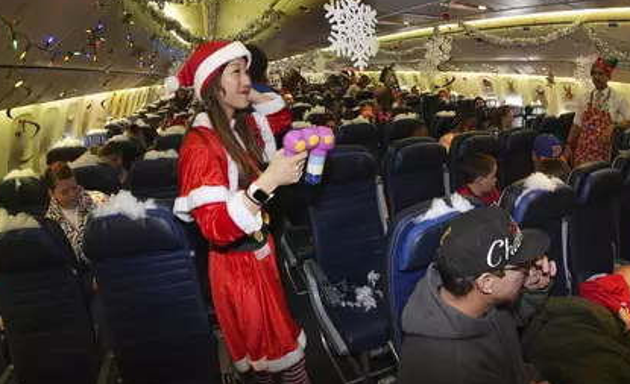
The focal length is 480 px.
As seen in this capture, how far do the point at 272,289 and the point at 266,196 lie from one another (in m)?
0.66

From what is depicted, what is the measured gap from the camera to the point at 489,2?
6204mm

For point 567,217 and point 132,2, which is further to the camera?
point 132,2

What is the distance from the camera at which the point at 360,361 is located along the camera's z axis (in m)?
3.80

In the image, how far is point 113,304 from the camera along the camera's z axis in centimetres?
312

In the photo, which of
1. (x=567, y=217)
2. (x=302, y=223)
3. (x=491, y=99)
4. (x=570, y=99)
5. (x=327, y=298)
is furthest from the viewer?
(x=491, y=99)

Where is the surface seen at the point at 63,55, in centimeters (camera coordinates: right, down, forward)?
(-318, -177, 655)

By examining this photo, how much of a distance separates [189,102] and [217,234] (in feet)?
45.3

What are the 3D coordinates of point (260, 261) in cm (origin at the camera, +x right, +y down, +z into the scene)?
(-28, 38, 270)

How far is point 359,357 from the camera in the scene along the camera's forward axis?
3.86 meters

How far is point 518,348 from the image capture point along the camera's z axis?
206 cm

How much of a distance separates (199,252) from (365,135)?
3.31 meters

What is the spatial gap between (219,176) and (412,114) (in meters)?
7.13

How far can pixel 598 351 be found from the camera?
226 cm

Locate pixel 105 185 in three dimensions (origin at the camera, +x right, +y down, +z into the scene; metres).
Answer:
(-2.21, -0.08, 5.50)

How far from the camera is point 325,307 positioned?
3.59 meters

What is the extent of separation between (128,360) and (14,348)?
76cm

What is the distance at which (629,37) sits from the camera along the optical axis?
7381mm

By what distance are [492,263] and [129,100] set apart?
20.3 m

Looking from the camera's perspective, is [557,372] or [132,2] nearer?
[557,372]

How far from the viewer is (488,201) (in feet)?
12.5

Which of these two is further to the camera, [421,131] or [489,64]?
[489,64]

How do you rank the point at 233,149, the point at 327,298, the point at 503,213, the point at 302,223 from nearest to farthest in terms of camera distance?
the point at 503,213 → the point at 233,149 → the point at 327,298 → the point at 302,223
